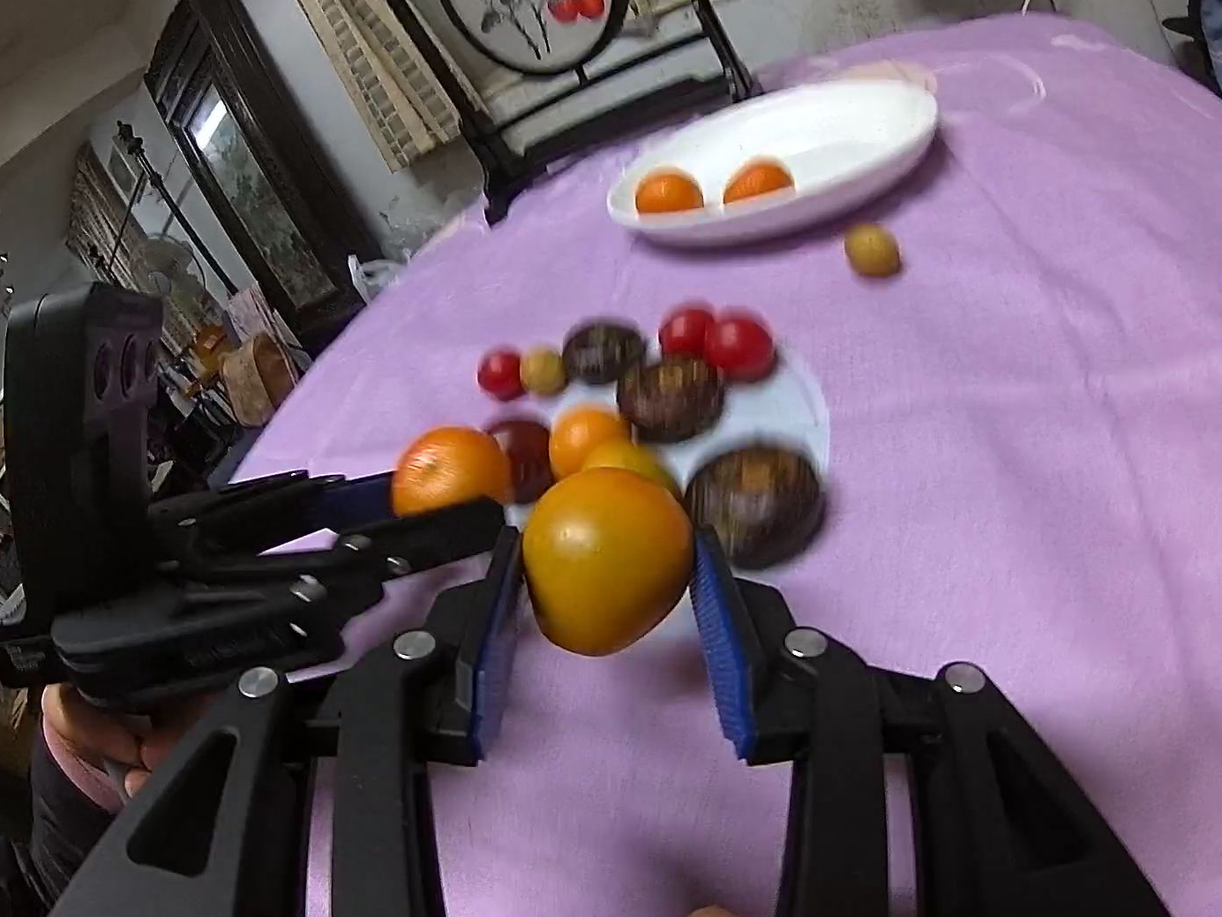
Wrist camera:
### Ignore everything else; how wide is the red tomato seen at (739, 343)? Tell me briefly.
The width of the red tomato seen at (739, 343) is 3.0 cm.

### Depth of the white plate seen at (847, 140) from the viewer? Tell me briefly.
In camera coordinates, the white plate seen at (847, 140) has a depth of 34.5 cm.

